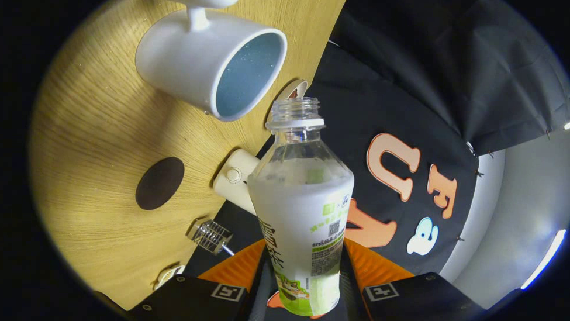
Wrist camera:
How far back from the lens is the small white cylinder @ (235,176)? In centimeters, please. Roughly 38 cm from the viewpoint.
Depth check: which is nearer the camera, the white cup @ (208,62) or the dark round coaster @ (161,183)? The closer one is the white cup.
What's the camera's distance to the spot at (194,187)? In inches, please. Close to 13 in.
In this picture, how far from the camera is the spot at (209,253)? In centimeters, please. It's 58 cm away.
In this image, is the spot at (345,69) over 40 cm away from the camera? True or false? true
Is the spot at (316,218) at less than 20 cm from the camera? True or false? true
